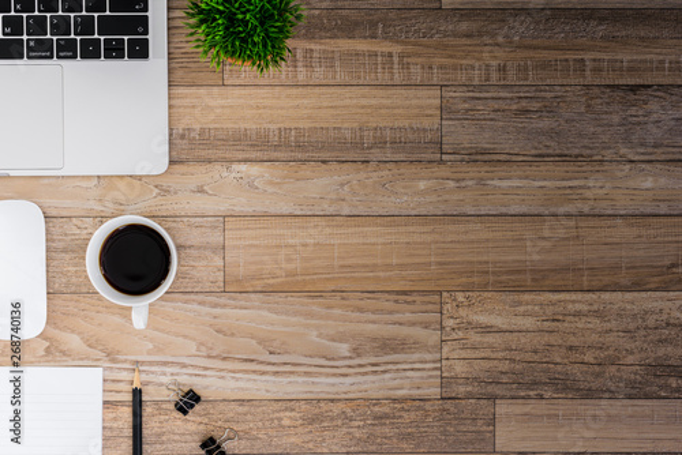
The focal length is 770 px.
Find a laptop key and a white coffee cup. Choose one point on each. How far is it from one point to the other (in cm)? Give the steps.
Laptop key: at (122, 25), depth ≈ 60.2 cm
White coffee cup: at (108, 289), depth ≈ 59.5 cm
Difference in the image plane ≈ 20.7 cm
Depth difference = 60.2 - 59.5 = 0.7 cm
Total distance = √(difference in the image plane² + depth difference²) = √(20.7² + 0.7²) = 20.7 cm
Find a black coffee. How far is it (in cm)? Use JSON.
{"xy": [135, 259], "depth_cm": 60.8}
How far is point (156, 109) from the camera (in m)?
0.614
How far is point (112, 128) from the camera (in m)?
0.609
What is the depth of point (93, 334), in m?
0.629
